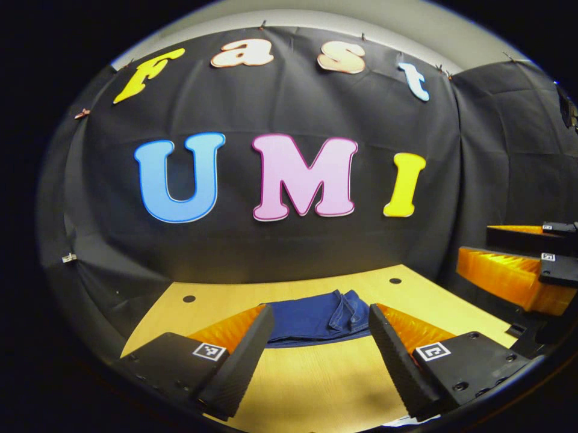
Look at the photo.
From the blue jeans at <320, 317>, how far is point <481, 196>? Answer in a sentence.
The direct distance between the blue jeans at <320, 317> and point <481, 196> works out to 101.8 centimetres.

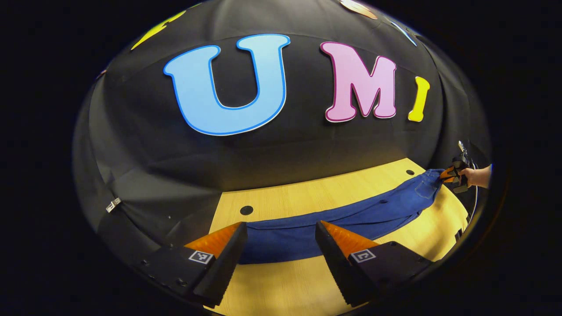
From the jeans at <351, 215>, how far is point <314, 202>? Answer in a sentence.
The direct distance between the jeans at <351, 215> and point <314, 202> works out to 16.2 centimetres.

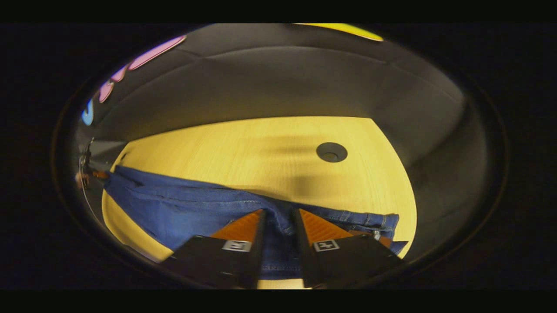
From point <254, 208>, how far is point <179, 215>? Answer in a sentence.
The direct distance between point <254, 208> and point <179, 215> works out to 12.3 centimetres.

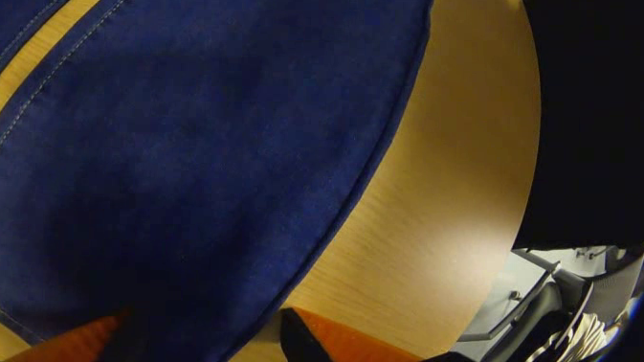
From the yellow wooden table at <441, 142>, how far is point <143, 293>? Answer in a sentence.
The direct distance between the yellow wooden table at <441, 142> and point <143, 293> works out to 19.1 centimetres.

